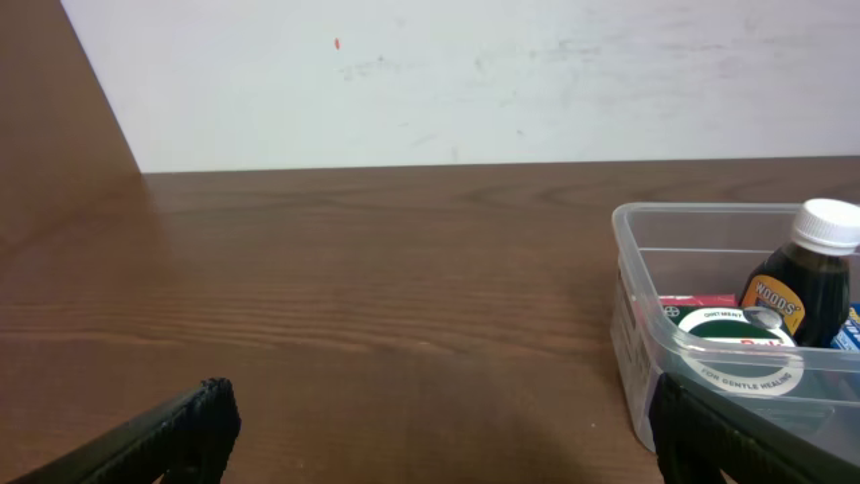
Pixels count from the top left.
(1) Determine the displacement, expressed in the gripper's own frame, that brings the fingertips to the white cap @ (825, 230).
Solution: 21.0cm to the right, 2.3cm down, 14.0cm forward
